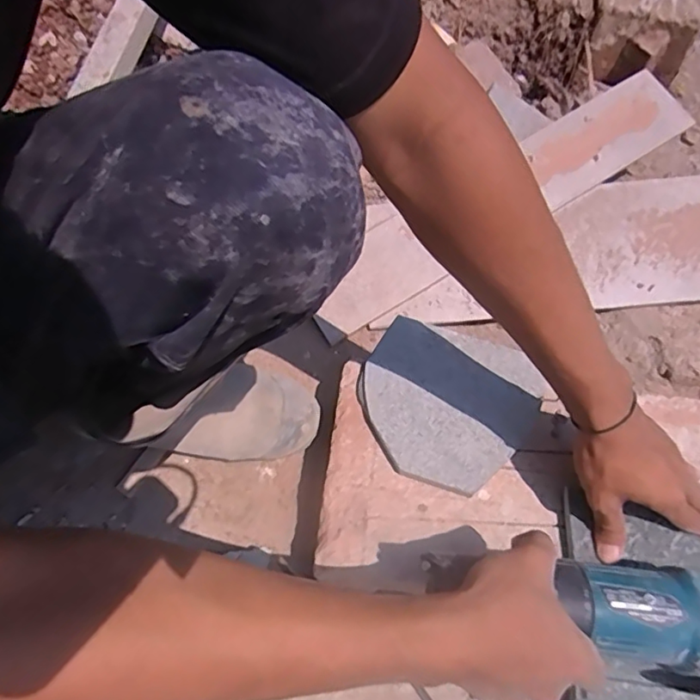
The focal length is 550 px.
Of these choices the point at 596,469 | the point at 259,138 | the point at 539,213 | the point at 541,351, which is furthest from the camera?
the point at 596,469

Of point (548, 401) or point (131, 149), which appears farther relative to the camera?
point (548, 401)

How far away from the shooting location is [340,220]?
236 mm

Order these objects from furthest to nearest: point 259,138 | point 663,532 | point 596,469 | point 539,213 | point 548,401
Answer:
1. point 548,401
2. point 663,532
3. point 596,469
4. point 539,213
5. point 259,138

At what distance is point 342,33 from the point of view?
23.3 centimetres

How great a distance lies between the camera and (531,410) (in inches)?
19.68

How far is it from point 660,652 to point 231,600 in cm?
27.8

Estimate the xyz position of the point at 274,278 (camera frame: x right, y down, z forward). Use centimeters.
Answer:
(-3.1, -3.0, 22.4)

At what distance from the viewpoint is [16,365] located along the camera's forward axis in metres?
0.294

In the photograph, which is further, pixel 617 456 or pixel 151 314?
pixel 617 456

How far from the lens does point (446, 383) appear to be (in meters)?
0.509

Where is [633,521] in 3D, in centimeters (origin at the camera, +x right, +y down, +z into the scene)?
(23.2, 14.1, 44.7)

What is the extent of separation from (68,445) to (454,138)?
52.3cm

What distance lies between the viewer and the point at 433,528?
1.493ft

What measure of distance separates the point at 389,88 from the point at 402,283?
1.391 ft

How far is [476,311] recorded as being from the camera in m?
0.666

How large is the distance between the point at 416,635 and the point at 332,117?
25.0 centimetres

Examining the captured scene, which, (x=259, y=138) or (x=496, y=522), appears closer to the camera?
(x=259, y=138)

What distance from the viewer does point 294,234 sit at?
8.34 inches

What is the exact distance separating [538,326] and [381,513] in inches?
8.38

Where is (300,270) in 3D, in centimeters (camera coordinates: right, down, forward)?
(-2.1, -3.3, 22.7)

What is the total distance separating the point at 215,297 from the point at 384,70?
0.133 meters

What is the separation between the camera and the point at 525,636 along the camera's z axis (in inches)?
11.70
